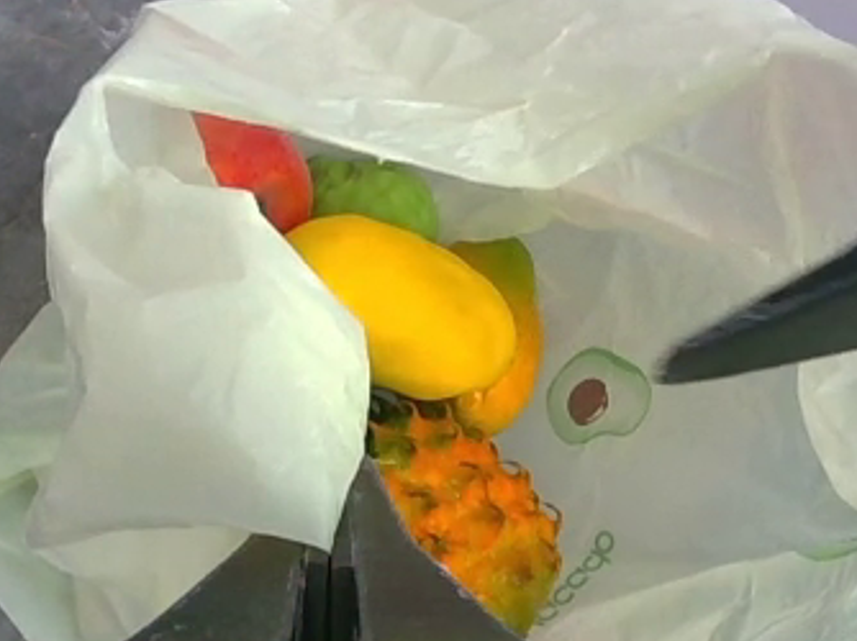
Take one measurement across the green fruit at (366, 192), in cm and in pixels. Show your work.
Actual size ≈ 4.9 cm
Edge pixels: (315, 182), (435, 206)
Size in the image = √((435 − 315)² + (206 − 182)²) = 122 px
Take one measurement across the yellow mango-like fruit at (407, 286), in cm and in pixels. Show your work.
Actual size ≈ 7.7 cm
Edge pixels: (366, 218), (469, 390)
Size in the image = √((469 − 366)² + (390 − 218)²) = 200 px
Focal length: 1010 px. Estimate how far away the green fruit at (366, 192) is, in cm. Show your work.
Distance from the camera = focal length × actual size / size in the image = 1010 × 4.9 / 122 = 40.6 cm
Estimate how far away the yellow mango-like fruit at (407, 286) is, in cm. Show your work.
Distance from the camera = focal length × actual size / size in the image = 1010 × 7.7 / 200 = 38.9 cm
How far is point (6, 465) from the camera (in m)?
0.373
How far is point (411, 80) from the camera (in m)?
0.236
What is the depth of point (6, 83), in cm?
42.2
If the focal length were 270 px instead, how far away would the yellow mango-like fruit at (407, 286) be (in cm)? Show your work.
Distance from the camera = focal length × actual size / size in the image = 270 × 7.7 / 200 = 10.4 cm
